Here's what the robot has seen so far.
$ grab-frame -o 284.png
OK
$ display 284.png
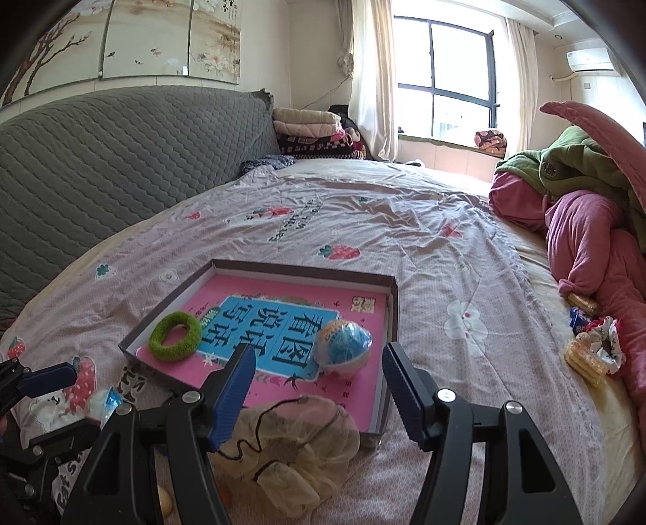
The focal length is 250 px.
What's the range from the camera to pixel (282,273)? Around 37.8 cm.
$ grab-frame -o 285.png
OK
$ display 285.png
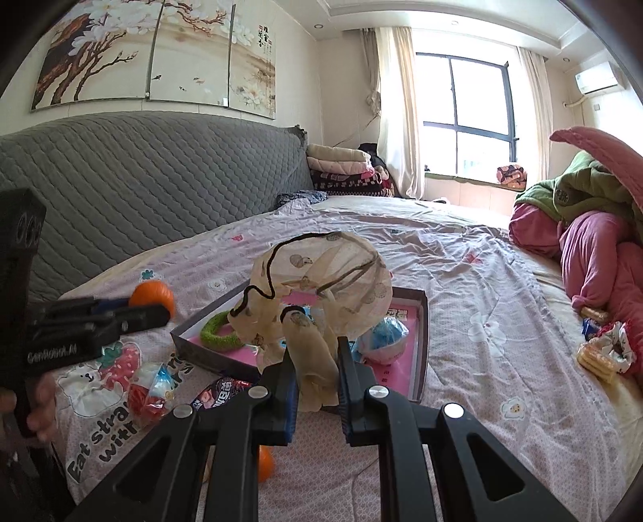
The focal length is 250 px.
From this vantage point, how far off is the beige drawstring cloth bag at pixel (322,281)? Looks like 12.0 cm.
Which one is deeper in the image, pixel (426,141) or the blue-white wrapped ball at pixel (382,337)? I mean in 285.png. Pixel (426,141) is further away.
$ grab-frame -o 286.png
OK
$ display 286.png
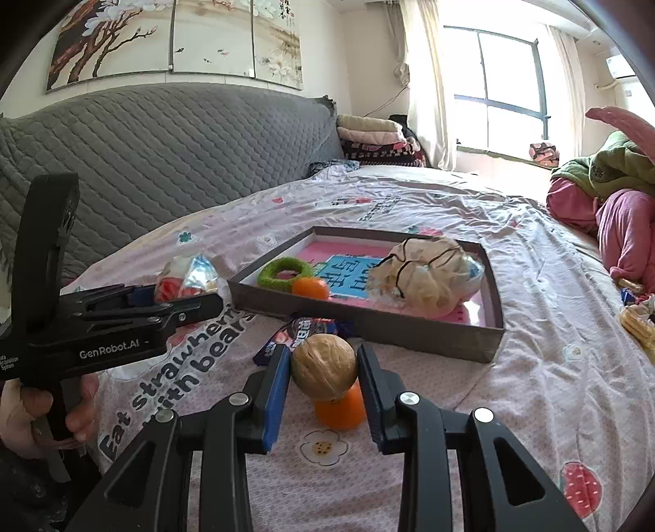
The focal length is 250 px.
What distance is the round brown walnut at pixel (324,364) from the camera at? The camera is 10.7 cm from the round brown walnut at pixel (324,364).
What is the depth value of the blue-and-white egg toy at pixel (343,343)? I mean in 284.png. Roughly 19.9 cm.
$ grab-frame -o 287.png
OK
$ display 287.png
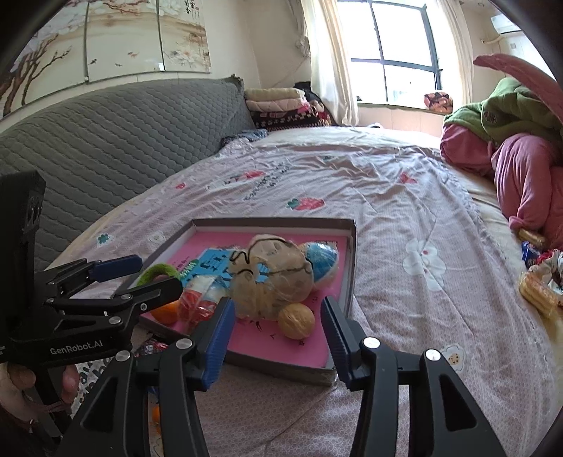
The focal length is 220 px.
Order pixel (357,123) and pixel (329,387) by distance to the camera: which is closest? Pixel (329,387) is the nearer one.
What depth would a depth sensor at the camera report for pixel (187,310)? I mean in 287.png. Estimated at 18.4 cm.
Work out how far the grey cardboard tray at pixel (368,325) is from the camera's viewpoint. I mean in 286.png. It's 22.3 cm away.
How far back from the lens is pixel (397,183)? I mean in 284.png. I'd estimate 98.2 cm.
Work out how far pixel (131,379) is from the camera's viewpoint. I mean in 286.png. I'd estimate 18.9 cm.
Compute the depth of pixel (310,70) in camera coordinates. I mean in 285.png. About 207.8 cm from the camera.
